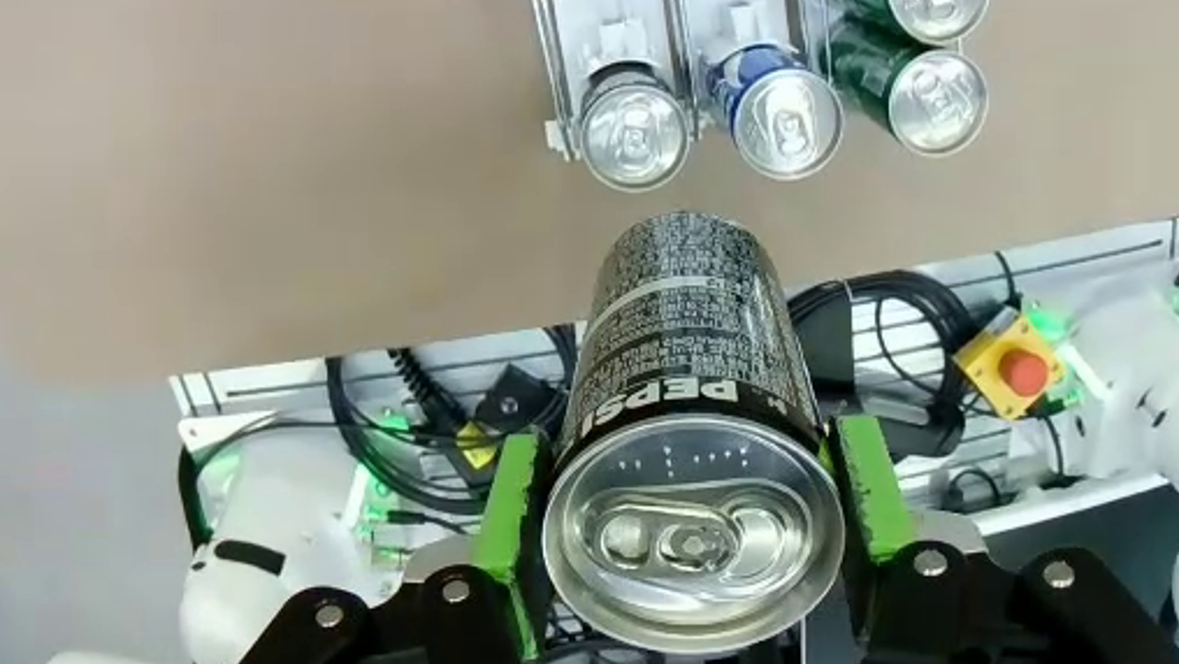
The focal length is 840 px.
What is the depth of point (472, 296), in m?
0.556
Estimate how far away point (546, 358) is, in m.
0.740
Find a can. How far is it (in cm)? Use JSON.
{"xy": [780, 110], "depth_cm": 37.3}
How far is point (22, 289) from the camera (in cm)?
54.0
